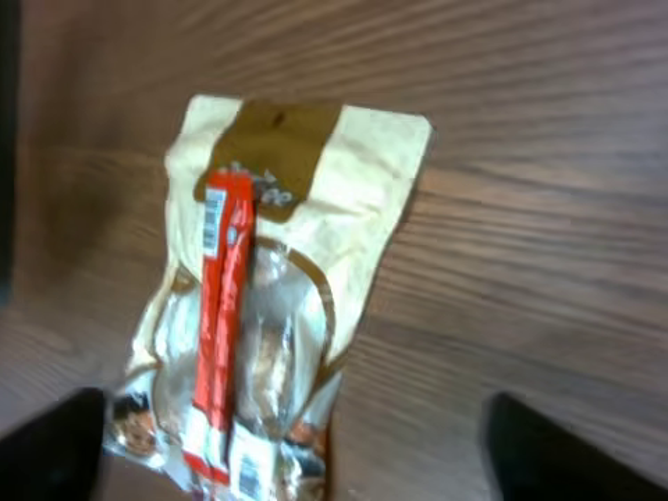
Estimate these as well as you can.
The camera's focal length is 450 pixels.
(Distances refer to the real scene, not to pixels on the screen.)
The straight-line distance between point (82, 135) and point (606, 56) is 35.0 cm.
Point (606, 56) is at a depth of 16.4 cm.
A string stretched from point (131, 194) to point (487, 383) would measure 26.0 cm.
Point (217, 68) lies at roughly 26.6 cm from the camera.
